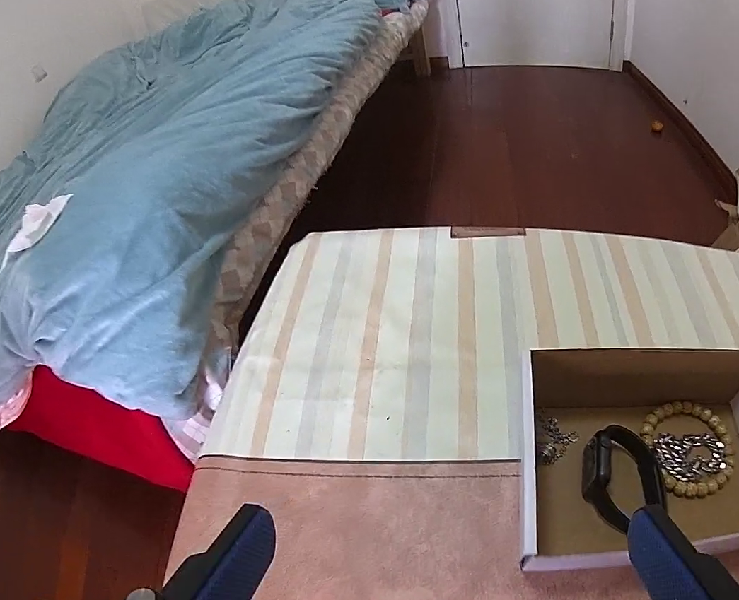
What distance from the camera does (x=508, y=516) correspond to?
0.780 feet

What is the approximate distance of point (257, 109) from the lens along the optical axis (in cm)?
54.7

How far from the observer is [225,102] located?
548 millimetres

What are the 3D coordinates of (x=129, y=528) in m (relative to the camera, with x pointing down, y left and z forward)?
(0.460, 0.560, 0.760)

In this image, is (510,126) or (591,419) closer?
(591,419)

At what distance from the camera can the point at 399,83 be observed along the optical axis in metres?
2.050

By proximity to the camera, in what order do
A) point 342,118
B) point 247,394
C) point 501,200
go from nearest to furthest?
point 247,394 → point 342,118 → point 501,200

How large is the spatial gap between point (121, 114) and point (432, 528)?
126.3 cm

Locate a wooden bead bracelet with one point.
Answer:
[694,415]

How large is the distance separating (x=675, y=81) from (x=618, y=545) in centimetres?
189.0

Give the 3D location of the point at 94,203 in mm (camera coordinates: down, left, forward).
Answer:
(-112, 286, 377)

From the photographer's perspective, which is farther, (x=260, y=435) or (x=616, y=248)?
(x=616, y=248)

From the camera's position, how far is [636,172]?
46.77 inches

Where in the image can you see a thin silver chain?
(556, 439)

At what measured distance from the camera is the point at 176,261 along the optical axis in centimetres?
38.2

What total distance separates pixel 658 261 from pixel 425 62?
2049 mm

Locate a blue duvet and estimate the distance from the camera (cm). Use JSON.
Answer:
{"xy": [128, 199], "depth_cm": 37.7}

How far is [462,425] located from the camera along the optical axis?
28.9 cm

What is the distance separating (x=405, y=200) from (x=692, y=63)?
1.240m

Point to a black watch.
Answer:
[616, 468]

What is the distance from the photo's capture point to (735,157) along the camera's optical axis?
96.2 centimetres

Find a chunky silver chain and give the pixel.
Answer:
(694, 454)
